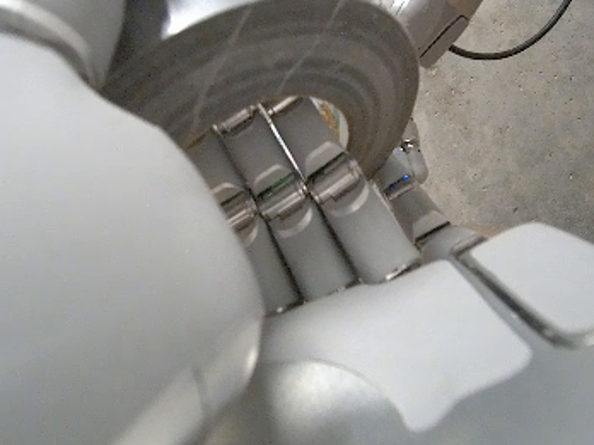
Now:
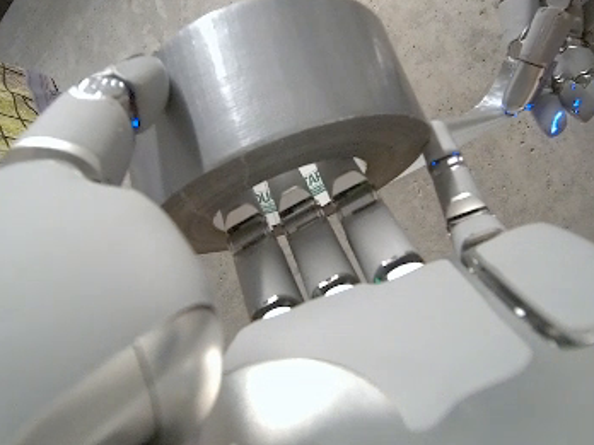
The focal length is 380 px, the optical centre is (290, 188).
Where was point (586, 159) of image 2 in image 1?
[440, 164]
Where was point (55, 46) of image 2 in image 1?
out of view
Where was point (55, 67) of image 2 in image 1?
out of view
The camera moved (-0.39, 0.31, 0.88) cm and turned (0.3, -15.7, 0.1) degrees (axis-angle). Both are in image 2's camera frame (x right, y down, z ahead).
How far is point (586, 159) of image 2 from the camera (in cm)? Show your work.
In image 1: (440, 164)
Lens distortion: small
With the camera's turn undone = (440, 164) rotated by (-0.3, 15.7, -0.1) degrees = (579, 162)
Shift in x = 579 - 586 = -7 px, too small to triangulate
Estimated depth ≈ 59.6 cm
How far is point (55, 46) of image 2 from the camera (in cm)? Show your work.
In image 1: out of view, so can't triangulate
Estimated depth ≈ 123.4 cm
